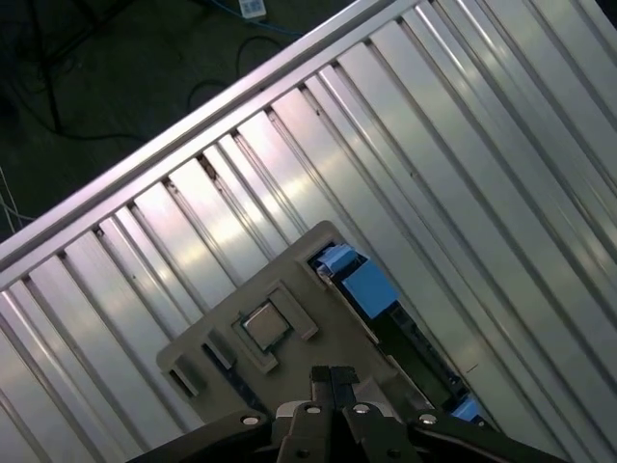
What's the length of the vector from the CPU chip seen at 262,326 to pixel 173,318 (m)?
roughly 0.088 meters
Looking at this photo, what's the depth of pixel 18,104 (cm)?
roughly 117.8 centimeters
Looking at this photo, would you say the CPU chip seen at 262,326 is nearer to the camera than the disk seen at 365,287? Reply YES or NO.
NO
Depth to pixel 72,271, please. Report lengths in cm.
roughly 36.1 centimeters
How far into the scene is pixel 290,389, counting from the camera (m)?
roughly 0.351 meters
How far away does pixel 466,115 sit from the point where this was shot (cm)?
roughly 37.6 centimeters
